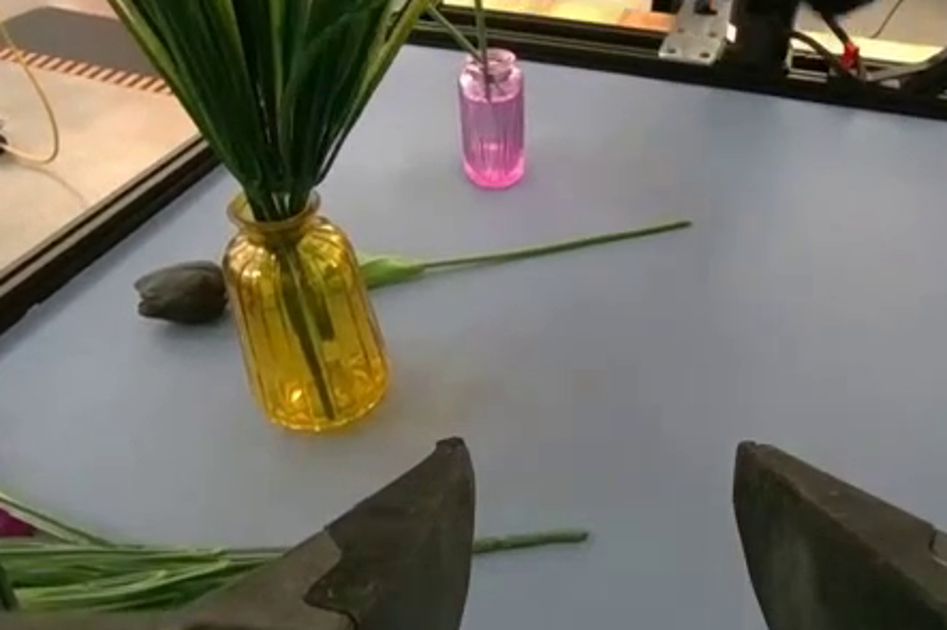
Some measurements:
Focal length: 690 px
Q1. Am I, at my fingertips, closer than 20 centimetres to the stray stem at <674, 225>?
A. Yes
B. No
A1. B

